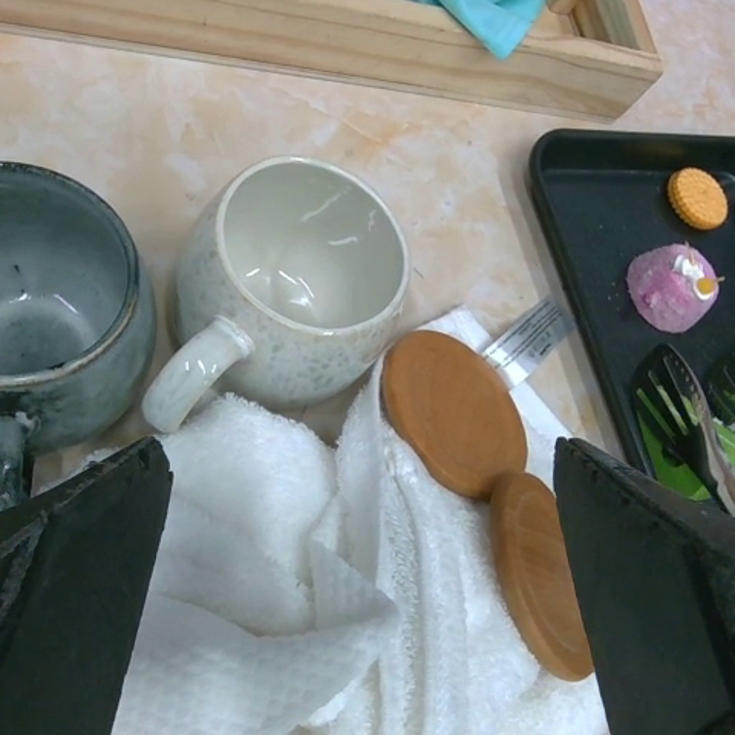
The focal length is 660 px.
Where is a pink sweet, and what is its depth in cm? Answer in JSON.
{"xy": [666, 271], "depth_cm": 40.5}
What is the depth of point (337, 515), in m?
0.24
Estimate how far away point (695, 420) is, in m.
0.35
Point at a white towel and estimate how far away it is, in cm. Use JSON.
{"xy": [328, 611], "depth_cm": 21.5}
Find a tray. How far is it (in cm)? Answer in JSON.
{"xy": [599, 172], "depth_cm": 45.8}
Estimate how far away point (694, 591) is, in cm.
8.7
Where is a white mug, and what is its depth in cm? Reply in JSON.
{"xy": [293, 267], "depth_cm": 32.1}
